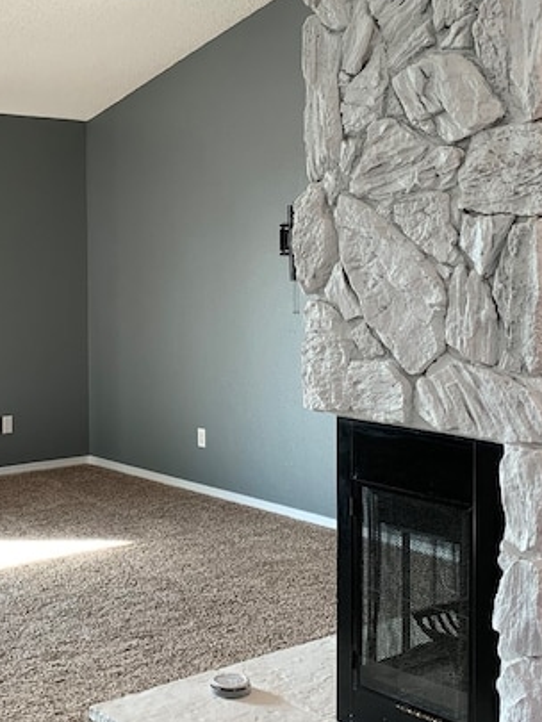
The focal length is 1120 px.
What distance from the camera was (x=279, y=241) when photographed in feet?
19.1

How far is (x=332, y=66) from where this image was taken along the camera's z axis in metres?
2.76

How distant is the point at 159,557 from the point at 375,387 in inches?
103

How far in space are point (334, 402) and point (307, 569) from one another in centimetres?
222

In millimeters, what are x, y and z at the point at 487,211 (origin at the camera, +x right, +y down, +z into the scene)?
(460, -321, 2425)

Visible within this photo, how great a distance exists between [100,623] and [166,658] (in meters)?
0.46

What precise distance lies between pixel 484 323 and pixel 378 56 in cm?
70

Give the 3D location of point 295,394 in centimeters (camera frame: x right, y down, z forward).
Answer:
(12, 17, 580)

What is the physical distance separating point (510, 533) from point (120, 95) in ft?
16.3

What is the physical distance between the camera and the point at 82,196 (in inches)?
282

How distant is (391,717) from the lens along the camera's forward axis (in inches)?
110

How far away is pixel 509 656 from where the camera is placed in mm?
2466

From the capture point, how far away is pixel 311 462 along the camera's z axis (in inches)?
228

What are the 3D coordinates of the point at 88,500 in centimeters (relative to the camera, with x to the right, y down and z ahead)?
(-101, 77, 620)

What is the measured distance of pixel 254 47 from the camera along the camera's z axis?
19.4ft

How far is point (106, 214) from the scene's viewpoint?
703 cm

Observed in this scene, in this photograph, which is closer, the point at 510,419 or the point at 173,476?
the point at 510,419

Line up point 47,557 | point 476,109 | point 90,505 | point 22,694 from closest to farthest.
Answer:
point 476,109, point 22,694, point 47,557, point 90,505

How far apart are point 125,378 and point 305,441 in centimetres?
162

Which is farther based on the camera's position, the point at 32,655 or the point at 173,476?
the point at 173,476

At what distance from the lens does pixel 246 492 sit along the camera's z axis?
6.20 meters

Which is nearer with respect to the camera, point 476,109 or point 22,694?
point 476,109

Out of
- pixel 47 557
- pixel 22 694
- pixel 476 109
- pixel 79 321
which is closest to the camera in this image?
pixel 476 109
